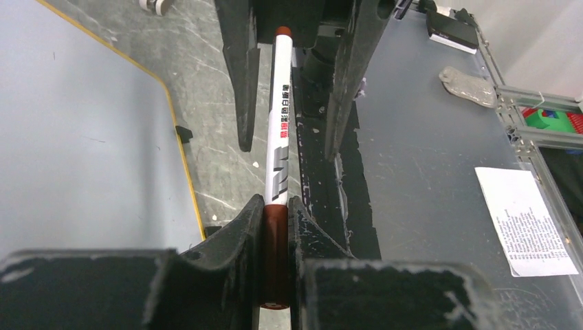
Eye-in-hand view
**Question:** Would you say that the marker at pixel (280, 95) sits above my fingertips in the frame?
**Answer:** Yes.

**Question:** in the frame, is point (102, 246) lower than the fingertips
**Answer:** Yes.

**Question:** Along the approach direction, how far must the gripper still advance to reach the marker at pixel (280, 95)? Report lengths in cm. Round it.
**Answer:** 4 centimetres.

